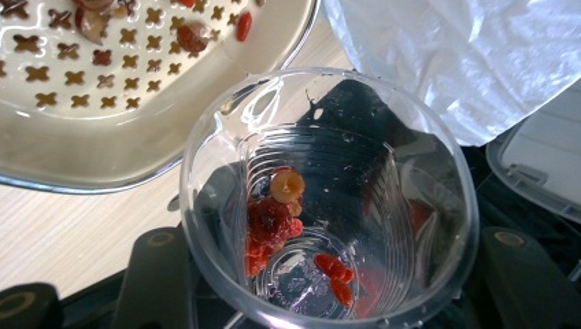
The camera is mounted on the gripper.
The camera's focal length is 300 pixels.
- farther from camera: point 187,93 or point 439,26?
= point 439,26
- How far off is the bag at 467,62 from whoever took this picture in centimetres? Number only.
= 18.4
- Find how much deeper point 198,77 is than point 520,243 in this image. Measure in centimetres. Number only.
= 8.0
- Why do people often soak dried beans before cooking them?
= To soften them and shorten cooking
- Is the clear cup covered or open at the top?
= The clear cup is open at the top.
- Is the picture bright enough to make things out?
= Yes, it is well lit.
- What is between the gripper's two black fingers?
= A clear plastic cup is between the gripper's fingers.
